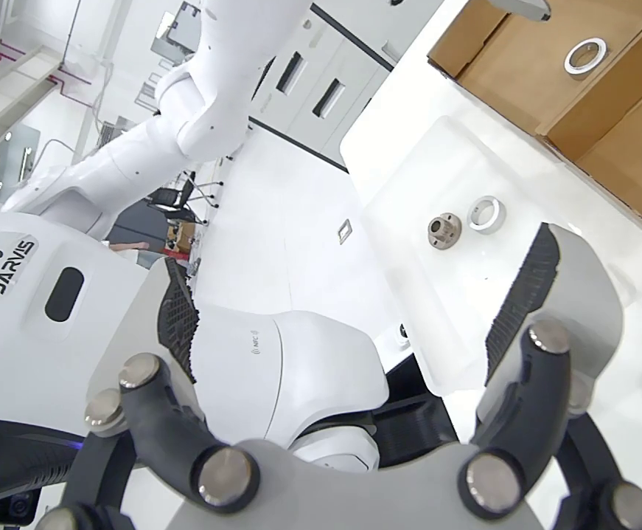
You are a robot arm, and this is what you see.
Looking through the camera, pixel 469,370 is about 0.416 metres away.
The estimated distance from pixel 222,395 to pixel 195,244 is 4.859 metres.
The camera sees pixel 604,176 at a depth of 0.330 metres.
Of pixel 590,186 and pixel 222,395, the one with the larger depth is pixel 222,395.
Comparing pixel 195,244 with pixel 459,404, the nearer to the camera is pixel 459,404.
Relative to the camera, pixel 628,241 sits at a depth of 0.301 metres.
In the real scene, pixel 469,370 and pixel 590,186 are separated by 0.254 metres, point to point.
